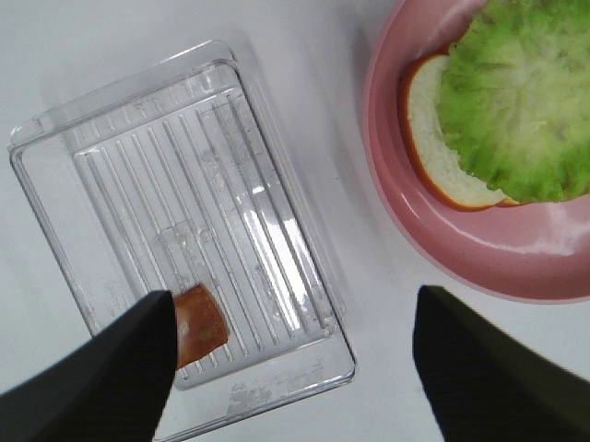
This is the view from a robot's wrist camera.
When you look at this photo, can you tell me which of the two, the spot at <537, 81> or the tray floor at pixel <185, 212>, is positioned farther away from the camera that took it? tray floor at pixel <185, 212>
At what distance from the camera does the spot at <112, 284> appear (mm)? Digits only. 303
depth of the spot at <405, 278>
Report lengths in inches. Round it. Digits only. 12
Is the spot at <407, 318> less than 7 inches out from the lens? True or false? False.
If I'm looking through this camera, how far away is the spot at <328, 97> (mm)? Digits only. 283
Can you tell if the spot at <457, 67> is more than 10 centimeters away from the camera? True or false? True.
